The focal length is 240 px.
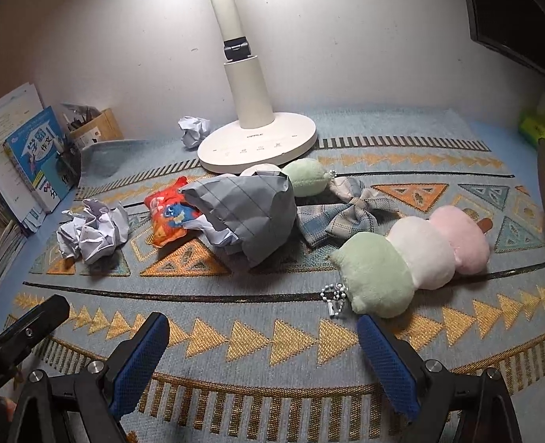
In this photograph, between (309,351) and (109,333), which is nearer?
(309,351)

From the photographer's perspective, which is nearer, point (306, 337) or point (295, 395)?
point (295, 395)

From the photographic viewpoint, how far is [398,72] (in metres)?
0.285

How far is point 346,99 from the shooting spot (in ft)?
1.090

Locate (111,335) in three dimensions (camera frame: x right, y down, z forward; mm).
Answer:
(-123, 83, 141)

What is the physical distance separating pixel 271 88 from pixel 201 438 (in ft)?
1.325

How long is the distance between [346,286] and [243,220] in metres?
0.065

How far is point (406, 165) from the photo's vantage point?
22.1 cm

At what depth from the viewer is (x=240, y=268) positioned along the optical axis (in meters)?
0.167

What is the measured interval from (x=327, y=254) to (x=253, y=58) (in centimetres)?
24.7

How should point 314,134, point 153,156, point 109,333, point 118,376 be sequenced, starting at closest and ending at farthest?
point 118,376, point 109,333, point 314,134, point 153,156

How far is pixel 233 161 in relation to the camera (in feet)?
0.821

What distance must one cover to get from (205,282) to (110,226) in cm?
11.4

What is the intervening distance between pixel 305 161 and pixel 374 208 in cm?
6.4

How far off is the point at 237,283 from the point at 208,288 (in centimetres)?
2.1

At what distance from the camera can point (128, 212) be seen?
10.21 inches

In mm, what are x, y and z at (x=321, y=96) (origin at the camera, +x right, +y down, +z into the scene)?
(75, -194, 334)

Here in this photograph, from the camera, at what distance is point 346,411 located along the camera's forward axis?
3.46 inches

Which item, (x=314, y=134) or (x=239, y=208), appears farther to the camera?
(x=314, y=134)

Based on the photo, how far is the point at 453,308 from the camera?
11.2 centimetres

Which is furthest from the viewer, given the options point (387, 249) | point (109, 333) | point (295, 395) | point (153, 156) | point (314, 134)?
point (153, 156)

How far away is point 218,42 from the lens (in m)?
0.286

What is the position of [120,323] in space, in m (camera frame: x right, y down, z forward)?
(-0.116, 0.075, 0.147)
